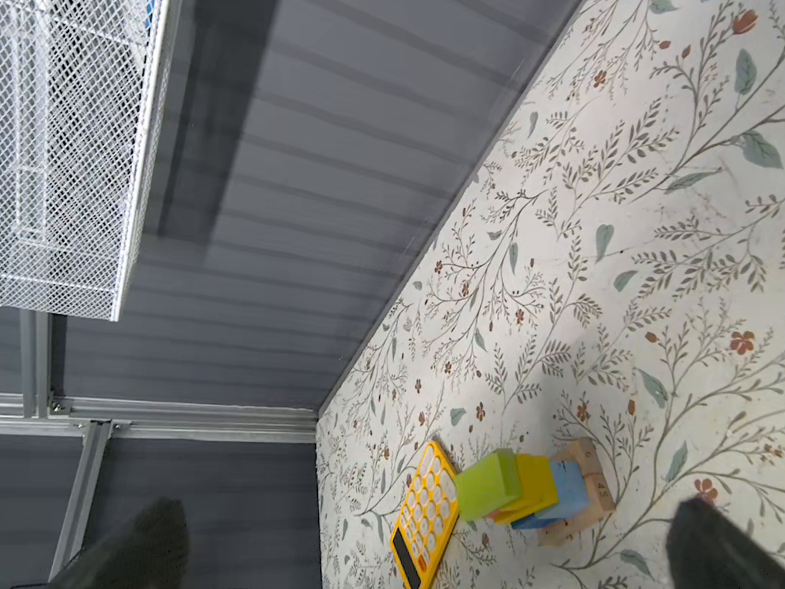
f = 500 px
Q: tcp to the lime block seen at column 485, row 483 along the approach axis, how far
A: 18 cm along the approach axis.
Q: Lateral shift needed to align the end effector with the lime block seen at column 485, row 483?
A: About 4 cm to the right, I think.
